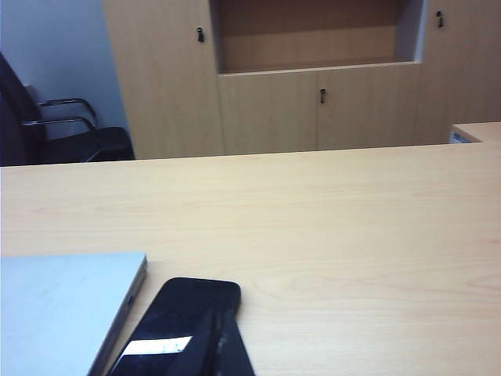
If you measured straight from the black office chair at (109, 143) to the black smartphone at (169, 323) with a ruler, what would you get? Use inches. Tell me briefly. 76 in or so.
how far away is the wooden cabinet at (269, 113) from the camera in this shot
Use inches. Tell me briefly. Depth: 74 in.
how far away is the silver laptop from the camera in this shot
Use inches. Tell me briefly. Its depth is about 12 in.
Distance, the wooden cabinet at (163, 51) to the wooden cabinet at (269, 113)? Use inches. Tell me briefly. That's roughly 24 in.
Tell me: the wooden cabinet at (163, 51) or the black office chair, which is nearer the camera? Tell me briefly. It's the wooden cabinet.
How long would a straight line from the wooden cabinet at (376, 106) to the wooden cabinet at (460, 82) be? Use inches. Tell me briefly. I'd say 16 in.
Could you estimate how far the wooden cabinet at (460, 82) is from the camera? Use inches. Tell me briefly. 70 in, roughly.
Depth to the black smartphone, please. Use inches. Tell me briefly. 12 in, roughly.
